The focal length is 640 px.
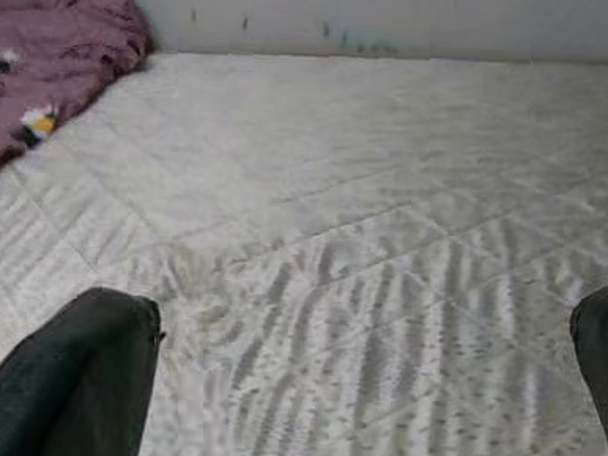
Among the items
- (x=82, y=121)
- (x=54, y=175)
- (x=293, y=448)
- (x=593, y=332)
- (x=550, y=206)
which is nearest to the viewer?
(x=593, y=332)

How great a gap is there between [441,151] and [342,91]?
304 mm

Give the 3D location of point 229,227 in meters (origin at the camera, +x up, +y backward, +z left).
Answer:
(-0.001, -0.809, 0.093)

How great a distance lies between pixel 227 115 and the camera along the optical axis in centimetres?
112.1

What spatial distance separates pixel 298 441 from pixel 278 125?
661mm

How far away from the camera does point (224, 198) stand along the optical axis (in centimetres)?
86.9

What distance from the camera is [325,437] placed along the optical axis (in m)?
0.509

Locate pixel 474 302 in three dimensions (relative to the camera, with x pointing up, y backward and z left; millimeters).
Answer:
(-78, -648, -175)

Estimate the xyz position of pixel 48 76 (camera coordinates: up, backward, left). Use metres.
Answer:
(0.283, -1.241, 0.480)

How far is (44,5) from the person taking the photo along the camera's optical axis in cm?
140.8

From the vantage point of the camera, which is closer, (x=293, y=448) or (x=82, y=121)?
(x=293, y=448)

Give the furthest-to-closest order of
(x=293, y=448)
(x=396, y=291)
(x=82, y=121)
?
(x=82, y=121)
(x=396, y=291)
(x=293, y=448)

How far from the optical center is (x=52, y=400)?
66 mm

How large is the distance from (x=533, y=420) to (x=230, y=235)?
42.1cm

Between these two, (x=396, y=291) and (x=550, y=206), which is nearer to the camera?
(x=396, y=291)

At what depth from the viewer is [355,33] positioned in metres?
1.371

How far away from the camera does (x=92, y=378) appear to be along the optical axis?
0.073 m

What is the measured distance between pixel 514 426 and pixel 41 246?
1.933ft

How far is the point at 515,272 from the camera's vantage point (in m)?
0.687

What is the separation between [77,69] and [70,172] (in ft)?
1.235

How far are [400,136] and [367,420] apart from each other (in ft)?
1.910

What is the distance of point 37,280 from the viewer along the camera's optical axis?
0.735 meters

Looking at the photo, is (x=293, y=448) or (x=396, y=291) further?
(x=396, y=291)
